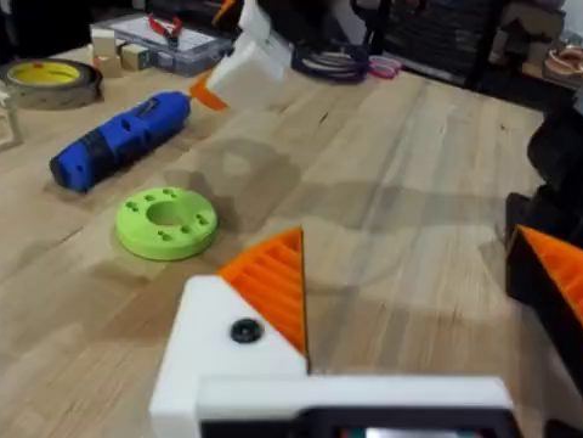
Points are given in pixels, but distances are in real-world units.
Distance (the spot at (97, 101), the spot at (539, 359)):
58.9 cm.
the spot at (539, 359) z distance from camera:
36.0 cm.
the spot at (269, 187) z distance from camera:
50.2 cm.
